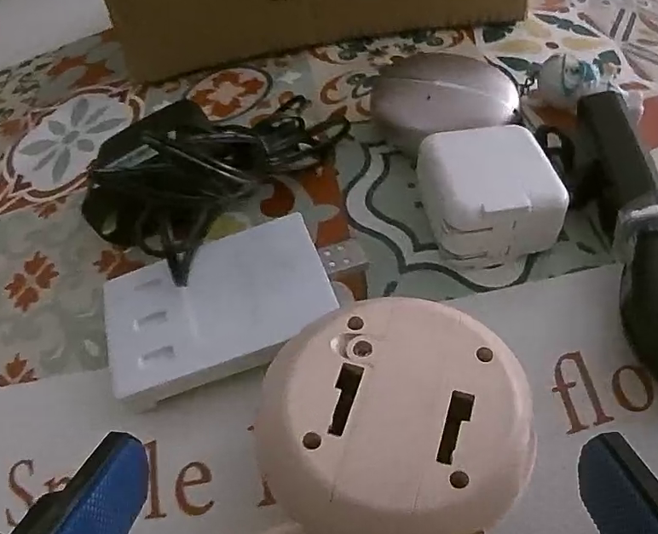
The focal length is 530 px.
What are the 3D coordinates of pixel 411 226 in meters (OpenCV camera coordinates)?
(0.030, -0.015, 0.192)

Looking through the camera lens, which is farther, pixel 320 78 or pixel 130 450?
pixel 320 78

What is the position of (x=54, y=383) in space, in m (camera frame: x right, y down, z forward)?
(-0.101, 0.042, 0.171)

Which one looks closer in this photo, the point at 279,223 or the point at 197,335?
the point at 197,335

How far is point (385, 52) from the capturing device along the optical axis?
268 mm

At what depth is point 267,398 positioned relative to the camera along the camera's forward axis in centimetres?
12.3

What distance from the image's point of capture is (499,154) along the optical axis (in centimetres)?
16.9

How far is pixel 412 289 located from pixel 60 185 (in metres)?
0.18

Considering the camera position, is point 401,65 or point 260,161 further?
point 401,65

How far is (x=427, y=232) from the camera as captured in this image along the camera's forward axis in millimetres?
190

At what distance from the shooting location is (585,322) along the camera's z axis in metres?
0.16

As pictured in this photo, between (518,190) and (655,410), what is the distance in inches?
3.31

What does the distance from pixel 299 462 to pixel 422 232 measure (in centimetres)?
10.6

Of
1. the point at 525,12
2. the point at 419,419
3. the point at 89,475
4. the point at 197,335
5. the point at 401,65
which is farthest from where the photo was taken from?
the point at 525,12

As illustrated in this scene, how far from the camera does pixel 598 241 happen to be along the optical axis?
0.18 metres

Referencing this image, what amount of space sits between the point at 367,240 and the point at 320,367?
0.08 m

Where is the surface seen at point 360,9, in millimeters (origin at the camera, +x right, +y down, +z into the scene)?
(15, -134, 250)

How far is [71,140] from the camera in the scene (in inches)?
10.24

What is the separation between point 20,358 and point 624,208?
0.751 feet

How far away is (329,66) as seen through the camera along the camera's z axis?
264 millimetres

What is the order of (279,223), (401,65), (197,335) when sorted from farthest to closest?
(401,65), (279,223), (197,335)

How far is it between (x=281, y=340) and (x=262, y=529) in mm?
55

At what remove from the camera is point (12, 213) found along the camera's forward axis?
0.764 feet
